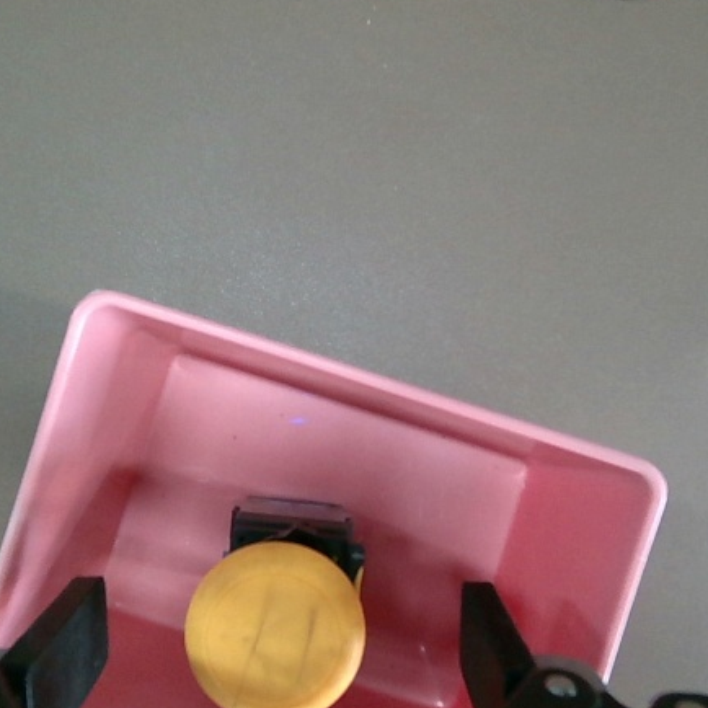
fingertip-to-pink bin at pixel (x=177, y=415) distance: 7.8 centimetres.
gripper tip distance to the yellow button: 3.4 centimetres.
